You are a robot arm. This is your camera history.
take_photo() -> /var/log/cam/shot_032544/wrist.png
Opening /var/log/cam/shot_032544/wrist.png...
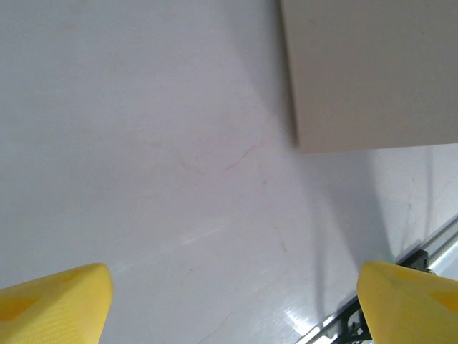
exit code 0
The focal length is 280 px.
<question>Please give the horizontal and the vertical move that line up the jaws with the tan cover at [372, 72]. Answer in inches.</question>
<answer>Jog 4.1 inches right and 1.9 inches up.</answer>
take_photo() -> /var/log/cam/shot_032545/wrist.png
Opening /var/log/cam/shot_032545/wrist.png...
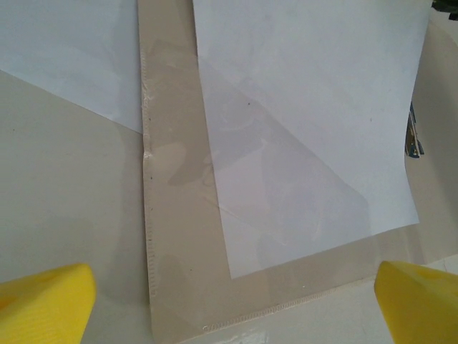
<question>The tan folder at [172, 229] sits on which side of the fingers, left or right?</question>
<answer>For the tan folder at [172, 229], it's left.</answer>
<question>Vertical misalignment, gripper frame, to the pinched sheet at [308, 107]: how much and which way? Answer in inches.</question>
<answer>Target offset 0.8 inches up.</answer>
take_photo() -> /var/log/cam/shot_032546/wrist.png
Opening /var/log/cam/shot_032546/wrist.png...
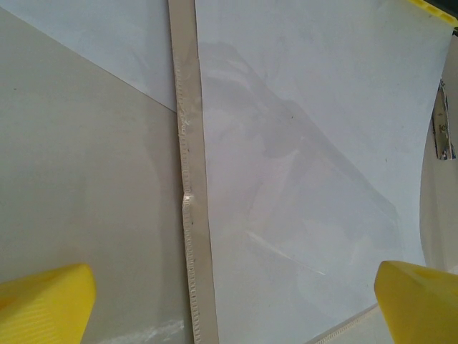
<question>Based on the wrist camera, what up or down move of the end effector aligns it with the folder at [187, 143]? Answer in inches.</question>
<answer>About 1.1 inches up.</answer>
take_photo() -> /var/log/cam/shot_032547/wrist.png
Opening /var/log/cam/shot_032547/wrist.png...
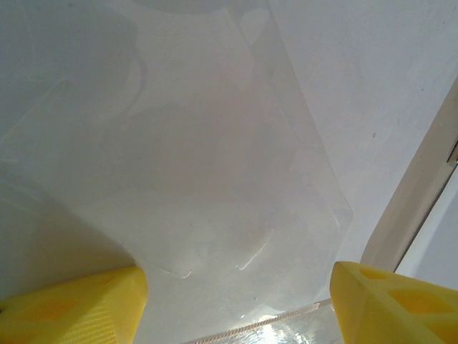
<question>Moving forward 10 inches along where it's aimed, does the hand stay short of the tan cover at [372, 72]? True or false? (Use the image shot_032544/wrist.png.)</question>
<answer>False.</answer>
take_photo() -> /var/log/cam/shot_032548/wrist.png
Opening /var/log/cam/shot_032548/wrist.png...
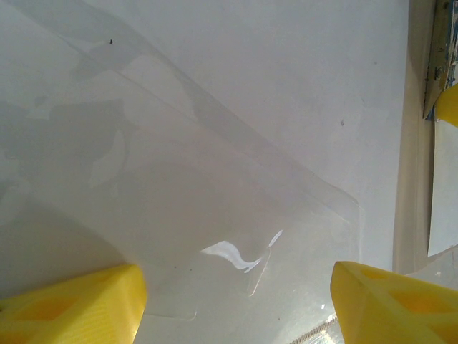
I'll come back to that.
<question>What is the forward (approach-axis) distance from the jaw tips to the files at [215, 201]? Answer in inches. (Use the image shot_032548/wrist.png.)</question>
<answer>About 0.8 inches, forward only.</answer>
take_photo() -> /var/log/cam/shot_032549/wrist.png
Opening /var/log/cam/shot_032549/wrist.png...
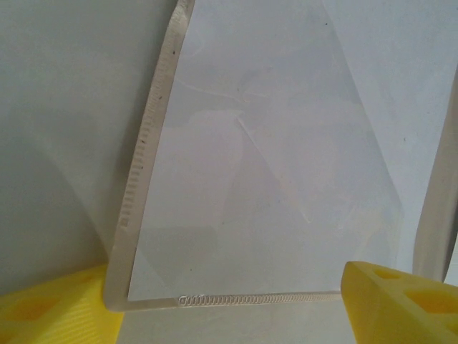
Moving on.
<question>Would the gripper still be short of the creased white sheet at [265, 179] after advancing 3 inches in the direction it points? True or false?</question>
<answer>False.</answer>
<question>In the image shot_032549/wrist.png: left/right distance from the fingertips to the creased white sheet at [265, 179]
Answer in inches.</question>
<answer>Best guess: 0.5 inches right.</answer>
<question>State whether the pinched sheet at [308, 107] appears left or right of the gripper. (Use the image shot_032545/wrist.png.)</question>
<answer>I'd say right.</answer>
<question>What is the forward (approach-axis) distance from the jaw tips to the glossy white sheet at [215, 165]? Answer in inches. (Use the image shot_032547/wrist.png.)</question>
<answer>About 0.4 inches.</answer>
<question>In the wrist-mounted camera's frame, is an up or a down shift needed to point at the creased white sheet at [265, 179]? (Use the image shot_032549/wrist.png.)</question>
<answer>Up.</answer>
